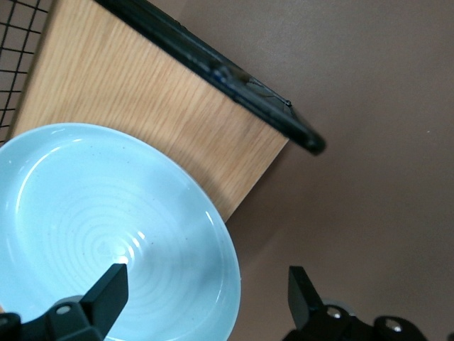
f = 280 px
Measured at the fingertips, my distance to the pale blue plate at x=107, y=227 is 0.077 meters.
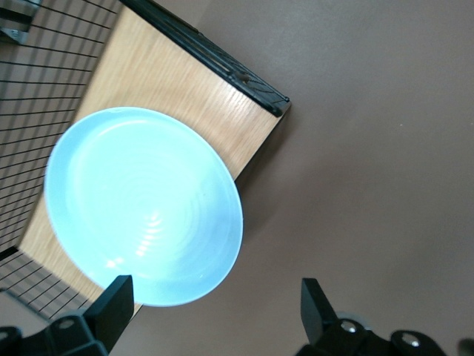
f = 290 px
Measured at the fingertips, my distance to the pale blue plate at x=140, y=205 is 0.137 meters.
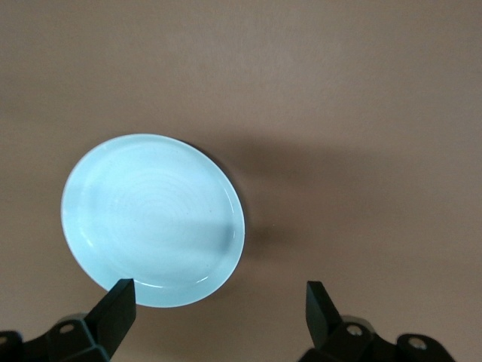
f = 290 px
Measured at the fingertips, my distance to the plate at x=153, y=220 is 0.165 meters.
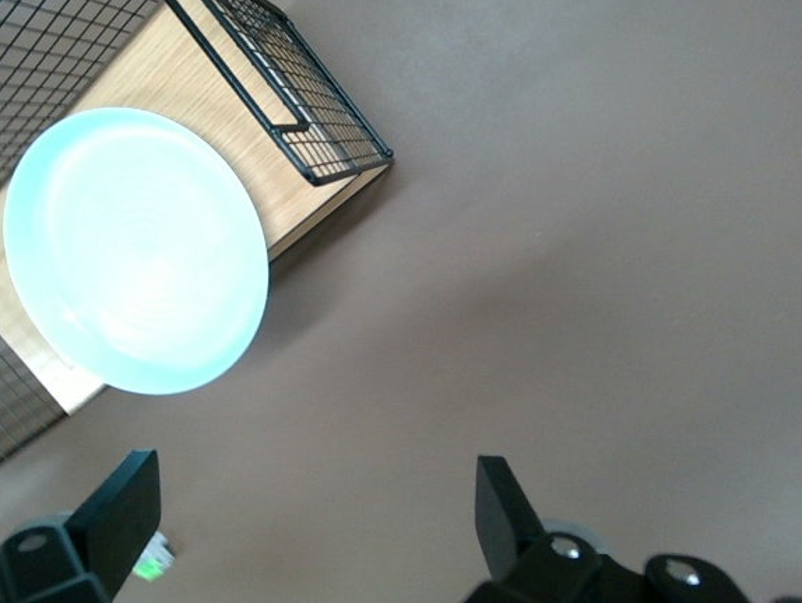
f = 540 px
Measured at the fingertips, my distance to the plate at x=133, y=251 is 0.253 meters.
